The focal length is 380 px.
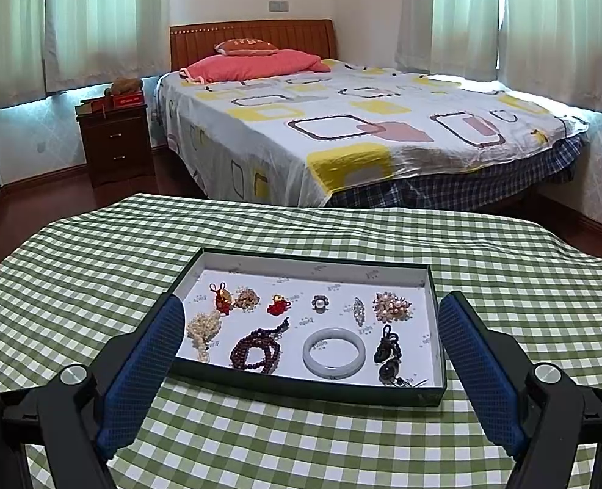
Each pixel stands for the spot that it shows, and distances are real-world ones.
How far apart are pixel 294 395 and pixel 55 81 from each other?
2.535 meters

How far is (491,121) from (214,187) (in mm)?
1085

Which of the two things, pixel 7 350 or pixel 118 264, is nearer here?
pixel 7 350

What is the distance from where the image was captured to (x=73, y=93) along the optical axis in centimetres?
211.3

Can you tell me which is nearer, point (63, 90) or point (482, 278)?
point (482, 278)

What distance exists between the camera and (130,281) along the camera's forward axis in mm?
541

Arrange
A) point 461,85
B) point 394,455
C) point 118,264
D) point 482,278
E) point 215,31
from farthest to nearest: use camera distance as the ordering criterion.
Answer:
point 215,31 → point 461,85 → point 118,264 → point 482,278 → point 394,455

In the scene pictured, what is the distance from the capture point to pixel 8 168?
2.093m

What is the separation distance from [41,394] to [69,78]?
104.41 inches

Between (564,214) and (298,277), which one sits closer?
(298,277)

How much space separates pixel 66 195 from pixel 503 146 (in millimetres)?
2422

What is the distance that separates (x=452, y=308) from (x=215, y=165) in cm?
132.5

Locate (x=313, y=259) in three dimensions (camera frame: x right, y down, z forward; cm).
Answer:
(1.7, 2.1, 52.9)

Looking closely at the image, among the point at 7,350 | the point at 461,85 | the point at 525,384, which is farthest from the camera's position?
the point at 461,85

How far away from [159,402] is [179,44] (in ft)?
8.480

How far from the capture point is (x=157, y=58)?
7.270ft

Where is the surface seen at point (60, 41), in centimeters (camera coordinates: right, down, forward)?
(-159.2, -125.5, 180.7)

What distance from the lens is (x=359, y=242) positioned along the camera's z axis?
0.601 m

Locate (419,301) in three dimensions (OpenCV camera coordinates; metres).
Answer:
(0.157, 0.078, 0.484)

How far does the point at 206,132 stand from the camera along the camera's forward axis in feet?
4.515

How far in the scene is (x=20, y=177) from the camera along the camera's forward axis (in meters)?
2.168

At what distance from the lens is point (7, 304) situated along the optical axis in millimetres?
467

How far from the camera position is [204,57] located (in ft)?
7.919
